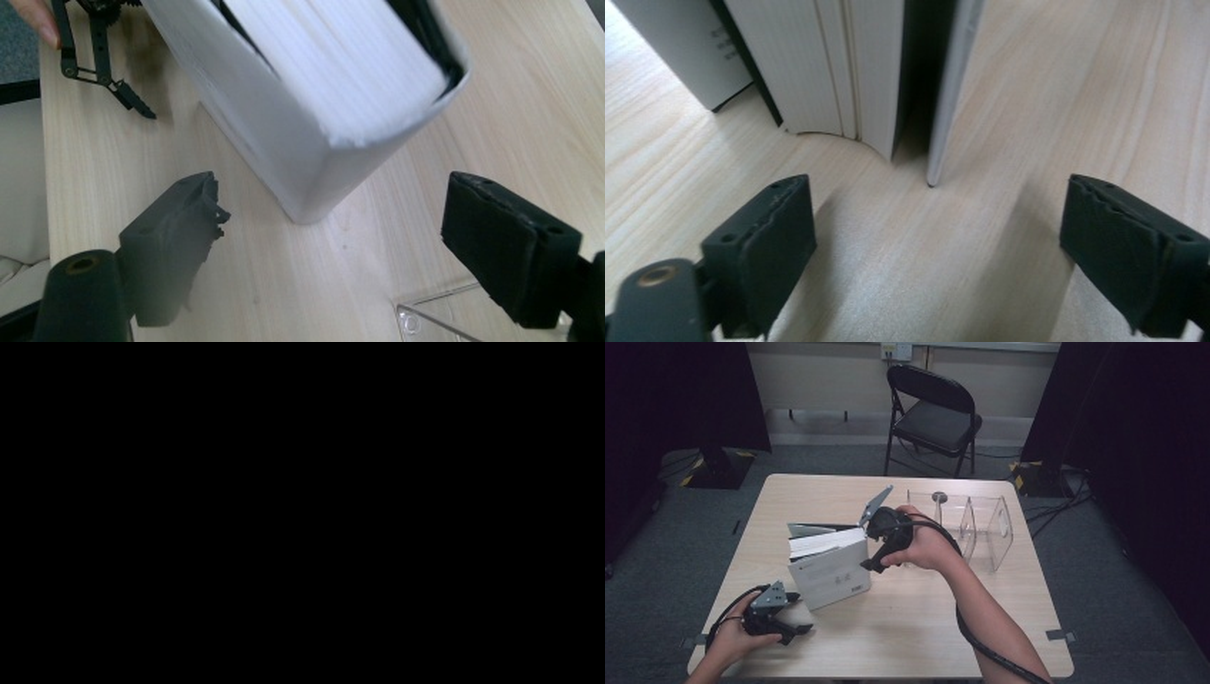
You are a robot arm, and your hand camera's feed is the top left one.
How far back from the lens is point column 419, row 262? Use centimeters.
Looks like 26.8 centimeters.
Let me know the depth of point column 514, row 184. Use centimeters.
The depth is 29.5 centimeters.
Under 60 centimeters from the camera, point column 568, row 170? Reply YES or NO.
YES
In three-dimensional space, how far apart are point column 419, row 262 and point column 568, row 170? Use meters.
Somewhere around 0.184 meters.
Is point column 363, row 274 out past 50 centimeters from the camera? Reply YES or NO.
NO
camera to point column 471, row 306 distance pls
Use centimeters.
26.2 centimeters from the camera.
